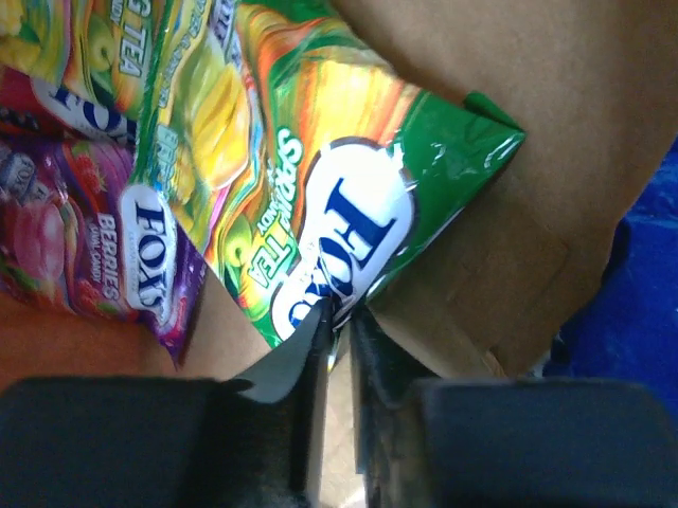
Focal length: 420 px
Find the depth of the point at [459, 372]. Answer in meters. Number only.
0.124

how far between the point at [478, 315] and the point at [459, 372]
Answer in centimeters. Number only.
2.0

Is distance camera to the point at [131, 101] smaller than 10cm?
no

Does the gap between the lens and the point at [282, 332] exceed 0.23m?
no

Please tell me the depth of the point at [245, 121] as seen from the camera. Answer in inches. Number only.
5.6

